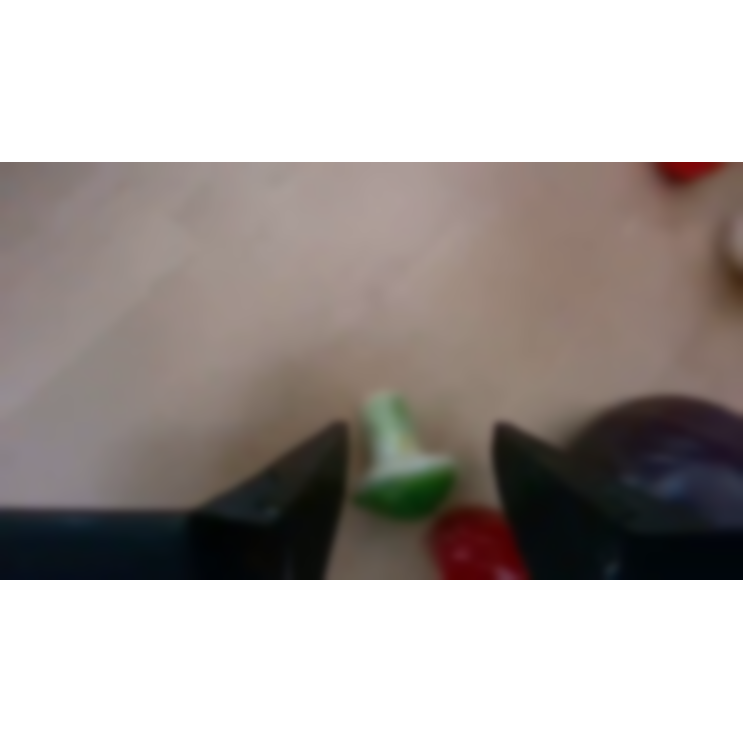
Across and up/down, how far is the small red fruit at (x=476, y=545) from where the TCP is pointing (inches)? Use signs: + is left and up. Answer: (-0.7, -0.9)
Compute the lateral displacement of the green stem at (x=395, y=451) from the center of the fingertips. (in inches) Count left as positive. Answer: 0.2
